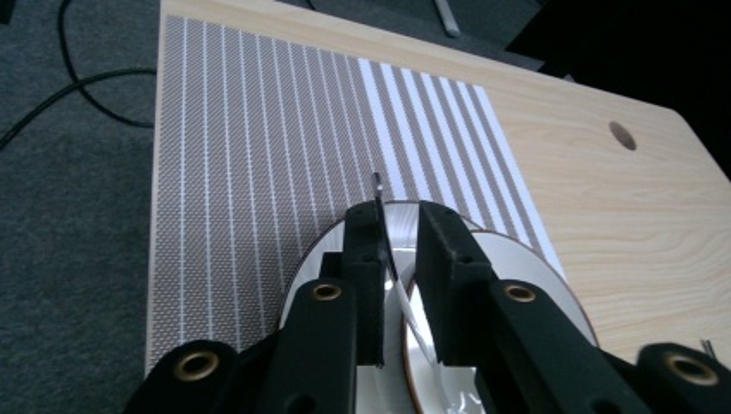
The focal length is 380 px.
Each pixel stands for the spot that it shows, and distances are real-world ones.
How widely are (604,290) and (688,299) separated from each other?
0.442 feet

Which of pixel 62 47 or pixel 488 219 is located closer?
pixel 488 219

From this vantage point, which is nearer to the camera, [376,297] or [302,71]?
[376,297]

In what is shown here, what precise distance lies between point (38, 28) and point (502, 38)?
6.596 ft

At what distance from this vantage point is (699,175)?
1.814 feet

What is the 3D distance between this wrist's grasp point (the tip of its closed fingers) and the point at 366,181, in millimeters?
159

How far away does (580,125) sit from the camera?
0.463 m

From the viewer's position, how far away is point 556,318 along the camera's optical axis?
0.202ft

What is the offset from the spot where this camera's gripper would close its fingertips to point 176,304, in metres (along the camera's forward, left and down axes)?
(0.069, 0.102, 0.040)

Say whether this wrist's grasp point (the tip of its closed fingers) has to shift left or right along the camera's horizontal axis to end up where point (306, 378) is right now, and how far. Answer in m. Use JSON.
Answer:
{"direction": "left", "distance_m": 0.018}

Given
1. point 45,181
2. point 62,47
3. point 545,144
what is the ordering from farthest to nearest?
1. point 62,47
2. point 45,181
3. point 545,144

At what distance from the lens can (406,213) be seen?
0.231 m

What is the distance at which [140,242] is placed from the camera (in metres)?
0.778

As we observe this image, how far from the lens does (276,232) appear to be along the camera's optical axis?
22.3cm

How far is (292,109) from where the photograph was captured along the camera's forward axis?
0.893 ft

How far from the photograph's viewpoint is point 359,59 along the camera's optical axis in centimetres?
33.4

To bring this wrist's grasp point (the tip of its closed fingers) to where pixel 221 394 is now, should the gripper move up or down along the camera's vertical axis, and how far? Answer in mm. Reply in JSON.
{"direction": "down", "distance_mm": 18}

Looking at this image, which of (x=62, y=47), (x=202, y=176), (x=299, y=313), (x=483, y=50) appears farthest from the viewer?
(x=483, y=50)

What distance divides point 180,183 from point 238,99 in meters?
0.078

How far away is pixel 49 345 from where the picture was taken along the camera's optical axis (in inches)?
25.18

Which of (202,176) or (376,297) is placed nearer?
(376,297)

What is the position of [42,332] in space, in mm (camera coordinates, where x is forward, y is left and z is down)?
(645, 562, 216)

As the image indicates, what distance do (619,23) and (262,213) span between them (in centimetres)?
177.5

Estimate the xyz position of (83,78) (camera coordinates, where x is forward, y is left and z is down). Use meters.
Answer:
(0.896, 0.681, -0.311)

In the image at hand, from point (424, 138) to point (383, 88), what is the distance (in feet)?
0.190

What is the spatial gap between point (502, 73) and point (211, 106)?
338 millimetres

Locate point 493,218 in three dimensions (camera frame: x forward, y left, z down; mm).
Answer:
(310, -106, 9)
